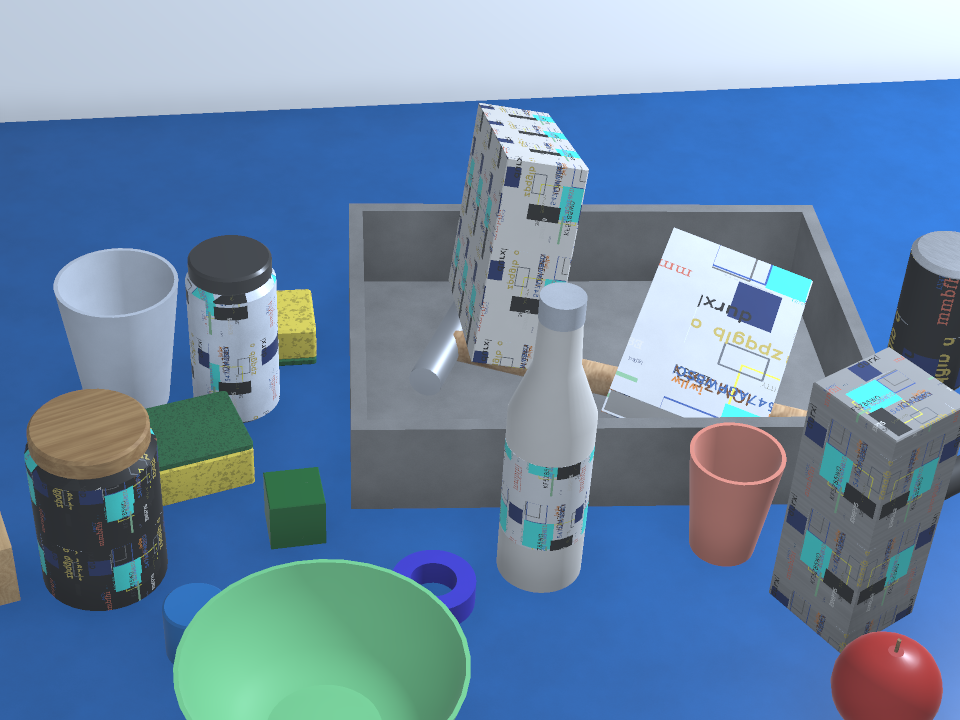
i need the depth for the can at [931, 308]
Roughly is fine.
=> In camera coordinates, the can at [931, 308] has a depth of 1.3 meters.
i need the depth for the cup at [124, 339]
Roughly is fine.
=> In camera coordinates, the cup at [124, 339] has a depth of 1.2 meters.
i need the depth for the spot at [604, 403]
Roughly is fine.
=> In camera coordinates, the spot at [604, 403] has a depth of 1.3 meters.
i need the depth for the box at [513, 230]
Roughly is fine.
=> In camera coordinates, the box at [513, 230] has a depth of 1.2 meters.
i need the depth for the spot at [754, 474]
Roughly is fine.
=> In camera coordinates, the spot at [754, 474] has a depth of 1.2 meters.
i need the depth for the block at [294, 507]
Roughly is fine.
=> In camera coordinates, the block at [294, 507] has a depth of 1.2 meters.
